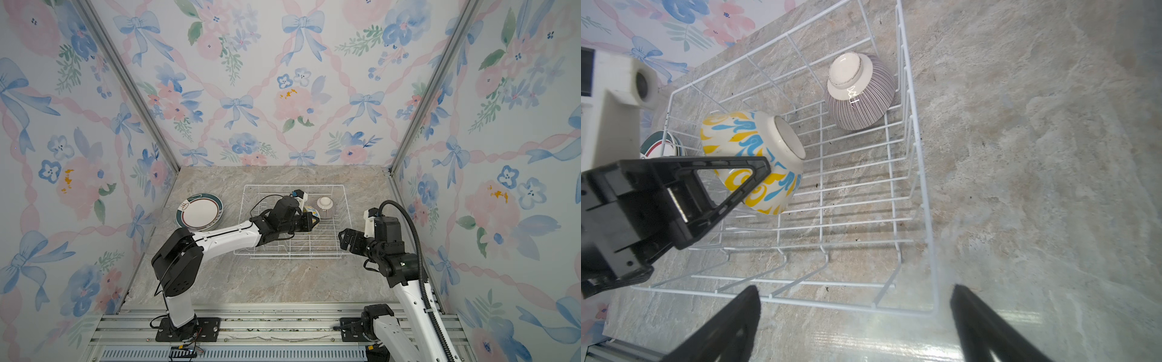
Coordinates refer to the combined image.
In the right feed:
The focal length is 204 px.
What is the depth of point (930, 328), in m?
0.240
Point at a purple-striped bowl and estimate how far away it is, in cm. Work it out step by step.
Pixel: (861, 93)
Endpoints: (826, 87), (893, 97)
Span in pixels = √((893 − 826)² + (97 − 87)²) = 68 px
Real span ≈ 9.6 cm
Depth = focal length × real span ÷ span in pixels = 204 × 9.6 ÷ 68 = 28.8 cm
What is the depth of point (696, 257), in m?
0.438
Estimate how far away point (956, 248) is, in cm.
24.7
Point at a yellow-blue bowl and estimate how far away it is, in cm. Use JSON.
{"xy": [756, 149], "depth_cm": 18.8}
